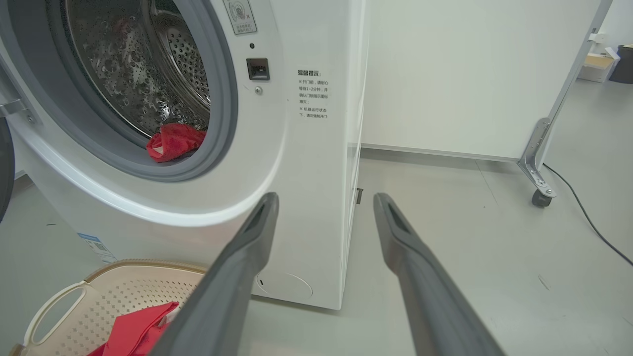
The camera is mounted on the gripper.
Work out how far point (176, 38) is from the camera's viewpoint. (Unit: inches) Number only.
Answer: 22.8
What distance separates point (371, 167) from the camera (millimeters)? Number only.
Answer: 901
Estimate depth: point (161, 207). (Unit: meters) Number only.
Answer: 0.393
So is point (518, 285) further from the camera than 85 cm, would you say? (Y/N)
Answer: N
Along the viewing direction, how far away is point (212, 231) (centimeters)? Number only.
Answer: 37.7
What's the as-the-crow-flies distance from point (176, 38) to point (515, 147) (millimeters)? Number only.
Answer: 1039
